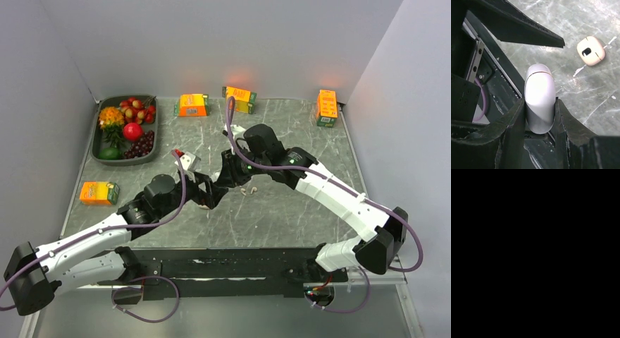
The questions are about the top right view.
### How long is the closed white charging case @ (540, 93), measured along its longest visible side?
2.2 inches

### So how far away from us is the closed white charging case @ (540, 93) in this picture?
4.9 inches

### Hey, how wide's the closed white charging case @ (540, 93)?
0.9 inches

